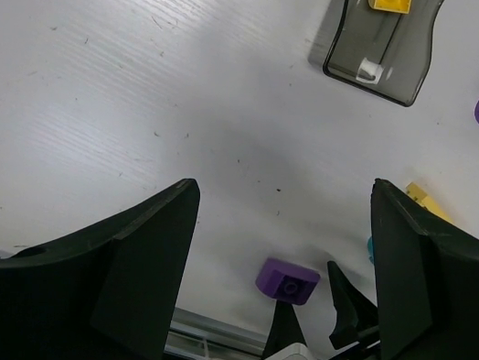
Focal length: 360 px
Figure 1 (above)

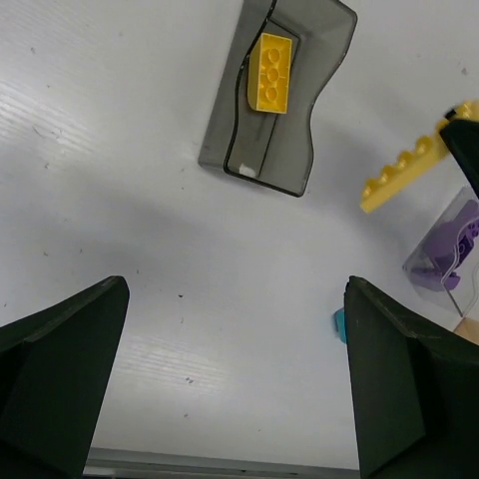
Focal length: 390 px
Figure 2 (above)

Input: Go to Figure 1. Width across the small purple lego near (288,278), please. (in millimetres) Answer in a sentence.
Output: The breadth of the small purple lego near (288,278) is about 38 millimetres.
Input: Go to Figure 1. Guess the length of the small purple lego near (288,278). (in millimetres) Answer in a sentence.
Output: End to end, the small purple lego near (288,278) spans about 59 millimetres.
